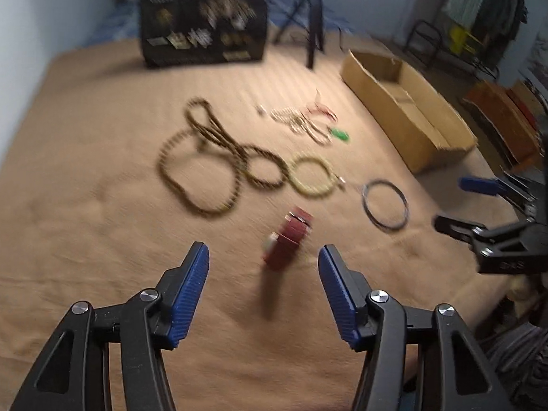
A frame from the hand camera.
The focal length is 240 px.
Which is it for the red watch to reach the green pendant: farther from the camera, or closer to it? Farther
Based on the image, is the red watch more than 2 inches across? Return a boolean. False
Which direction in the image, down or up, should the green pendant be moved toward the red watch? Down
